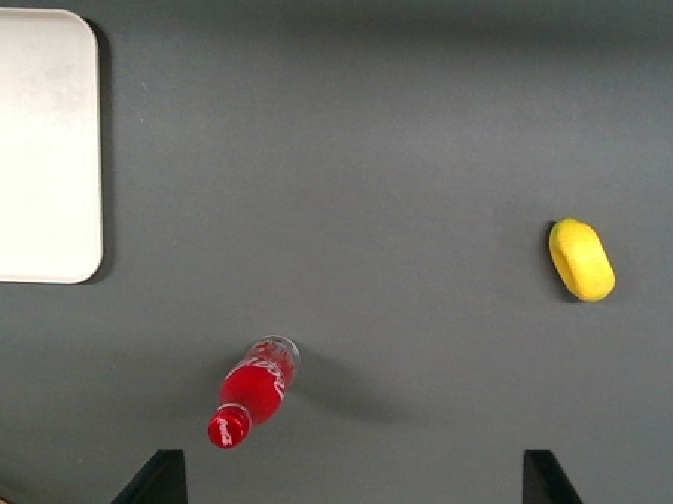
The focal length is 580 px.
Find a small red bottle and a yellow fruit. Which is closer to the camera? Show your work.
Small red bottle: at (252, 391), depth ≈ 47.1 cm
Yellow fruit: at (576, 250), depth ≈ 54.5 cm
Comparison: 47.1 < 54.5
Answer: small red bottle
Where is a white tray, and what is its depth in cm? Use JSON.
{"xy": [0, 179], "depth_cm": 58.1}
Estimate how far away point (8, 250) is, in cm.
59.0
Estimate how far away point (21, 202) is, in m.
0.585
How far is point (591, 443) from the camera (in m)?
0.621
